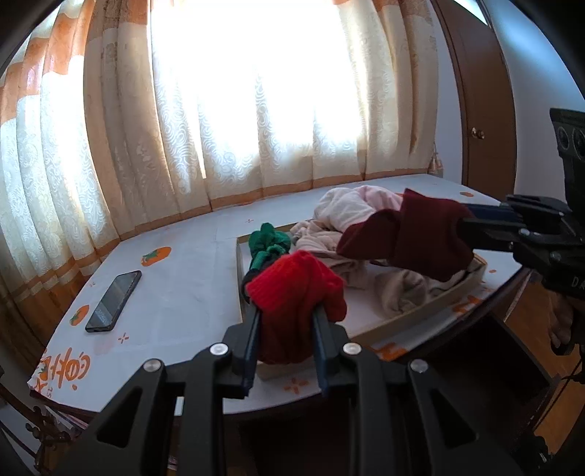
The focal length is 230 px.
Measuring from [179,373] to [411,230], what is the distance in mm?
150

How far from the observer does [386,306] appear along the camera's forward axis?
0.646 ft

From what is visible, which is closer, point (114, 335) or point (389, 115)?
point (114, 335)

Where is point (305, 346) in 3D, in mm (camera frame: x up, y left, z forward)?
(-47, -10, 100)

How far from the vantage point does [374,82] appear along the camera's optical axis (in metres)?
0.50

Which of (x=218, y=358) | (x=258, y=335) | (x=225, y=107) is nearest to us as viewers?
(x=218, y=358)

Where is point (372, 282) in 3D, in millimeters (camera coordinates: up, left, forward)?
(-41, -108, 264)

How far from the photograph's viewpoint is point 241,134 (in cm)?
53.7

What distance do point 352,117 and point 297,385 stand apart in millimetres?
690

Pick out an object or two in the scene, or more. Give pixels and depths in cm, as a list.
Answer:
- phone (113,301): 29.5 cm

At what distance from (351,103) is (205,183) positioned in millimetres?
503

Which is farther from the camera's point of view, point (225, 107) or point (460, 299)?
point (225, 107)

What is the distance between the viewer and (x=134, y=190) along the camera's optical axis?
20.55 inches

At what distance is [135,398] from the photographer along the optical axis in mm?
47

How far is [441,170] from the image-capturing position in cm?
72.7

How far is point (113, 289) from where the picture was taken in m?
0.33

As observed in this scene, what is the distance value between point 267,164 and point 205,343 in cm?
51.2

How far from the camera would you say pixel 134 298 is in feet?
1.01
